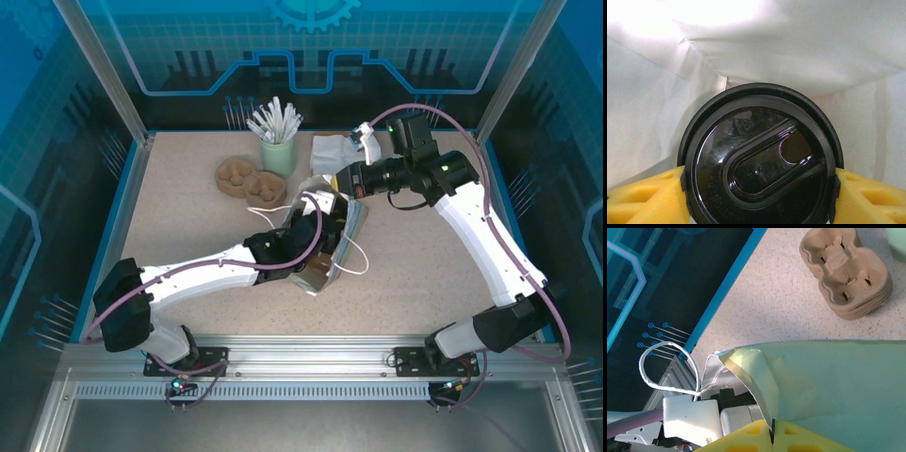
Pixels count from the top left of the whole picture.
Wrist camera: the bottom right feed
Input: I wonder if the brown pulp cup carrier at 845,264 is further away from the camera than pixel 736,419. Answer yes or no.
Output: Yes
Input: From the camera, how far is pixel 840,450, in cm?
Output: The depth is 6.2 cm.
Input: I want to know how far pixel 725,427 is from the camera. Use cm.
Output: The depth is 11.2 cm.
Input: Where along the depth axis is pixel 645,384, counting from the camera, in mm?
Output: Looks like 804 mm.
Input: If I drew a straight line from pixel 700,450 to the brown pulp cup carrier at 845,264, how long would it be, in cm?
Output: Just about 40.5 cm.
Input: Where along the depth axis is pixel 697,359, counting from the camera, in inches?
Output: The camera is 28.3 in from pixel 697,359.
